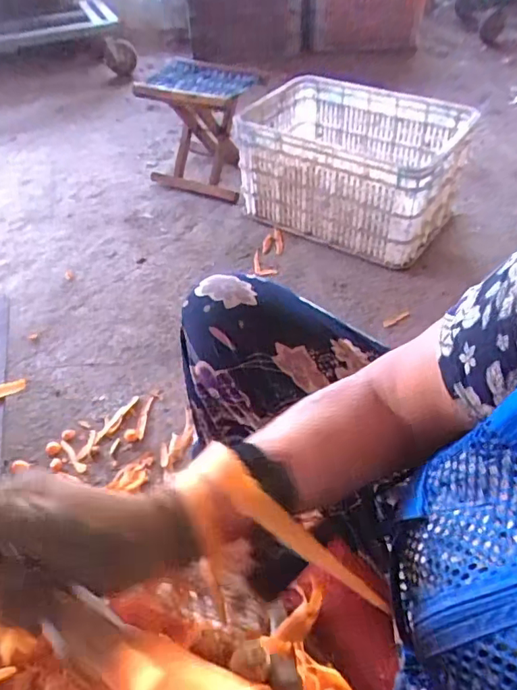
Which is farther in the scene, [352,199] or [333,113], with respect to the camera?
[333,113]

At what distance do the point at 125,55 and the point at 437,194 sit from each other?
156.9 centimetres

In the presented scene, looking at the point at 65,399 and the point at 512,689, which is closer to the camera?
the point at 512,689

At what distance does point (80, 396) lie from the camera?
101.3 cm

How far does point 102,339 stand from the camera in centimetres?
110.5

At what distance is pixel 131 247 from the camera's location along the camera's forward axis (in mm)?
1331

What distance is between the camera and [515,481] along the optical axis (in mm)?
283

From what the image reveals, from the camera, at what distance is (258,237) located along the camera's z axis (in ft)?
4.37

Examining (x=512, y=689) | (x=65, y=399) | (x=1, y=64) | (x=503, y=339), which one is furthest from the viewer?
(x=1, y=64)

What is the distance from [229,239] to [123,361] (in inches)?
17.60

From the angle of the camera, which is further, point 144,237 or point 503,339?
point 144,237

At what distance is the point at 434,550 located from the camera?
0.32m

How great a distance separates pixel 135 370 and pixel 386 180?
65.7 cm

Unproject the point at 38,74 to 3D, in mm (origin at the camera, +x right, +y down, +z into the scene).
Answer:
(-878, -1080, 2057)

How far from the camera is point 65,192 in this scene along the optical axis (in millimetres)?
1469

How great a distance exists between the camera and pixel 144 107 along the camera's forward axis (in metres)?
1.79

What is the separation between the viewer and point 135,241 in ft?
4.42

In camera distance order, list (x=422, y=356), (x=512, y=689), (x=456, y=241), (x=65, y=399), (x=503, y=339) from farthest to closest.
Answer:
1. (x=456, y=241)
2. (x=65, y=399)
3. (x=422, y=356)
4. (x=503, y=339)
5. (x=512, y=689)

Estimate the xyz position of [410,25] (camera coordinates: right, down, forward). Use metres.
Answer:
(0.561, -1.178, 1.897)

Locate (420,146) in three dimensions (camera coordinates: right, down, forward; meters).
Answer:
(0.400, -0.492, 1.274)

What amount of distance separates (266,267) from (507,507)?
1.00 metres

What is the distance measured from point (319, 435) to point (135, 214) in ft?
3.88

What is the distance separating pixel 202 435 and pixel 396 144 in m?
1.00
